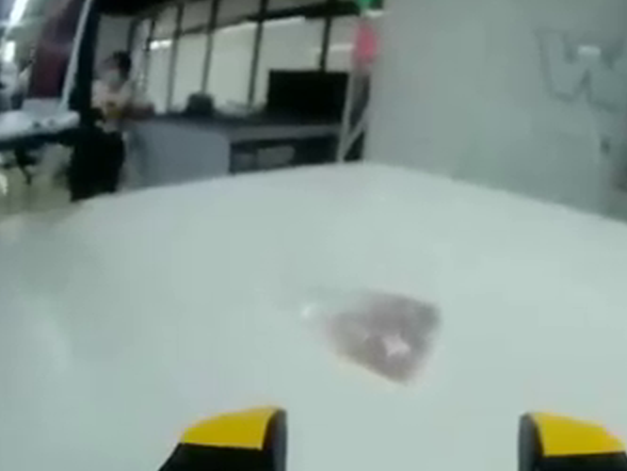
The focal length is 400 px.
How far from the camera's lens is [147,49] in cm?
509.8

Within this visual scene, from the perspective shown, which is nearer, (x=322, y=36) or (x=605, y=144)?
(x=605, y=144)

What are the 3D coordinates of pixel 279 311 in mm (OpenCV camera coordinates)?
(-29, 62, 324)

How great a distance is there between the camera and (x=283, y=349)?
274mm

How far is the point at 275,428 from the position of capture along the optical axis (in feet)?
0.32

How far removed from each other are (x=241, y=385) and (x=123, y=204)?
0.46 metres

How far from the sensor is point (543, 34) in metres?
2.05

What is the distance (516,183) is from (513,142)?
0.28 m

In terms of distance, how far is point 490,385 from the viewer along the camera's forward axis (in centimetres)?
23.7

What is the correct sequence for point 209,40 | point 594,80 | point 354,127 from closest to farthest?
point 594,80
point 354,127
point 209,40

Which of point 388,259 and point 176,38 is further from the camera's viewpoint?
point 176,38

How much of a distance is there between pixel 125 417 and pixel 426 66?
2.80 meters

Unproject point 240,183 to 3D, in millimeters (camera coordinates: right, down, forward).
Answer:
(-144, -99, 764)

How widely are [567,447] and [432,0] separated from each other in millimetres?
2948

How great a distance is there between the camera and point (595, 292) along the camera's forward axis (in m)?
0.38

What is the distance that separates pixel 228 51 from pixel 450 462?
4809 millimetres

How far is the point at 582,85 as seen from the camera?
6.511 feet

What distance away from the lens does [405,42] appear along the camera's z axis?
8.347 ft

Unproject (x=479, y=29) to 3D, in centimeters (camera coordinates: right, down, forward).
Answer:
(105.6, -140.3, 225.6)

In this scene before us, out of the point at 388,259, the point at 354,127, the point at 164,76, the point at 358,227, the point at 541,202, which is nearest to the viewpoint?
the point at 388,259

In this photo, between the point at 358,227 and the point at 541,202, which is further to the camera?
the point at 541,202

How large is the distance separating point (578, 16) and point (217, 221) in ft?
8.63

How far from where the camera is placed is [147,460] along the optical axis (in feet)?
0.55
